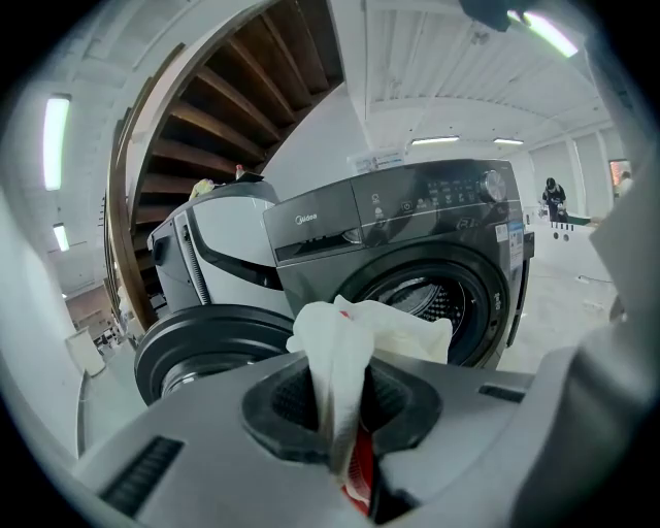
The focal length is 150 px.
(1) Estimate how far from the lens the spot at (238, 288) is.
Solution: The spot at (238, 288) sits about 51 cm away.
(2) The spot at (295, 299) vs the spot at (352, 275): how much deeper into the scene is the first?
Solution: About 5 cm.
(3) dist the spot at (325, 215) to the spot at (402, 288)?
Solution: Somewhere around 22 cm.
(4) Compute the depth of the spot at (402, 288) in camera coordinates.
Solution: Somewhere near 31 cm.
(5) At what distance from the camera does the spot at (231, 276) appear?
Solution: Close to 50 cm.
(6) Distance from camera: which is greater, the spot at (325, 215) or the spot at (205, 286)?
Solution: The spot at (205, 286) is deeper.
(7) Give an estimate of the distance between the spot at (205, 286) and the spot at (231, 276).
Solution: roughly 12 cm
